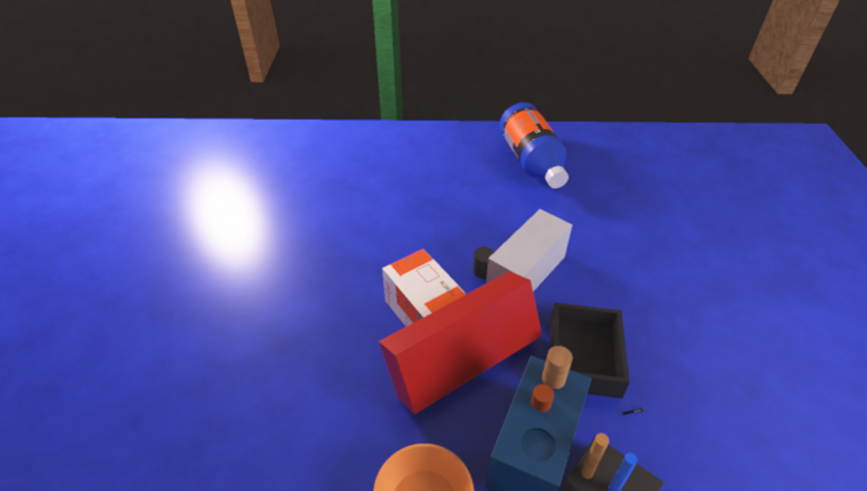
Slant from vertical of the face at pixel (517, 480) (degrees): 0
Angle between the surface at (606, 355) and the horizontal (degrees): 0
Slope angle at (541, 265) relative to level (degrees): 89
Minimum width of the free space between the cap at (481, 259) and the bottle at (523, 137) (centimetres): 16
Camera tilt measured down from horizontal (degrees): 45
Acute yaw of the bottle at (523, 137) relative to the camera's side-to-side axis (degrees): 76
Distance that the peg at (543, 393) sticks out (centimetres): 2
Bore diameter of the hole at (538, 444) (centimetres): 3
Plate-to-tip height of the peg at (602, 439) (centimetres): 7
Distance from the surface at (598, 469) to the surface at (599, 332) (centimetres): 18
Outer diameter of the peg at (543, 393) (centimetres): 2
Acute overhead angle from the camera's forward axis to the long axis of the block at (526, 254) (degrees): 39
